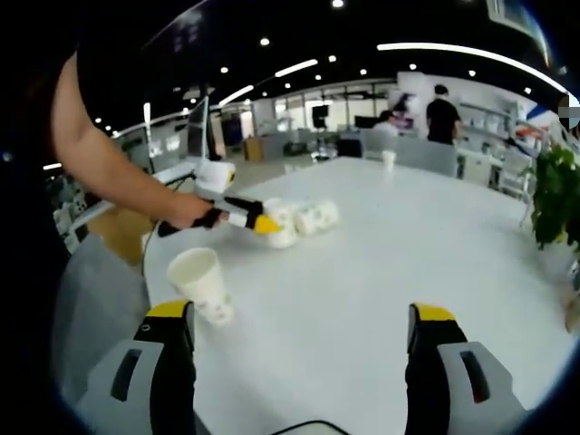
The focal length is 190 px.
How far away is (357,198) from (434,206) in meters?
0.255

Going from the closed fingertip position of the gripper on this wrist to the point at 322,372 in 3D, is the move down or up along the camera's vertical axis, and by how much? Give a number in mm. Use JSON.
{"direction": "down", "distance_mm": 116}

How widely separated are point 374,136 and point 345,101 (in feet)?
13.408

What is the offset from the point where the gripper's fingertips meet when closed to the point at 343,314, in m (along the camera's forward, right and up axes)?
(0.109, 0.048, -0.074)

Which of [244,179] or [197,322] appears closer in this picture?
[197,322]

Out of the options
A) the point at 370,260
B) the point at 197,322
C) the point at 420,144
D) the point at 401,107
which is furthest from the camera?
the point at 401,107

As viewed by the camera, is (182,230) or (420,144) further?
(420,144)

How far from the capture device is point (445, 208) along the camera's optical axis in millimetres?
469

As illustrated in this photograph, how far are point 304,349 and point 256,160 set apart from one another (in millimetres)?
5737

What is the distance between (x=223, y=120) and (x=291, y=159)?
270.4cm

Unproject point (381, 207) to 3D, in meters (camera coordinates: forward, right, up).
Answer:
(0.513, 0.231, 0.039)

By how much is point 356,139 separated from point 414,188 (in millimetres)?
4033

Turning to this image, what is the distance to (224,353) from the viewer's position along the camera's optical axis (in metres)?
0.189

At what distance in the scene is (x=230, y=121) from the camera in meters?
5.432

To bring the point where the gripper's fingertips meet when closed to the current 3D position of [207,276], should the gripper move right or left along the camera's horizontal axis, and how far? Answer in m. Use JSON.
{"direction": "left", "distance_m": 0.114}

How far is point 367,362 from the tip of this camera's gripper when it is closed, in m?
0.134

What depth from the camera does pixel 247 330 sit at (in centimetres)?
22.4

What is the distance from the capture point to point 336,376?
6.26 inches

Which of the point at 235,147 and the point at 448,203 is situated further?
the point at 235,147

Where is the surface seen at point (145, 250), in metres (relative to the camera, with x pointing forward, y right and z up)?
(0.400, -0.425, -0.082)

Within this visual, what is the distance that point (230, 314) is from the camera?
0.241 m

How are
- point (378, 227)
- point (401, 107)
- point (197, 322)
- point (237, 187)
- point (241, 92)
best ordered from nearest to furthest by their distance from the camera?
point (197, 322) < point (378, 227) < point (401, 107) < point (237, 187) < point (241, 92)

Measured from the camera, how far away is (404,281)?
270mm

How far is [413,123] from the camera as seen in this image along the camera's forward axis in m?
2.286

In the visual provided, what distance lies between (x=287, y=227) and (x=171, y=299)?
265 millimetres

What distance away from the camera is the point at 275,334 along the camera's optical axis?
0.715 feet

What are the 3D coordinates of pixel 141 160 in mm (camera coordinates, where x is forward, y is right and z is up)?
(4437, -5116, 1941)
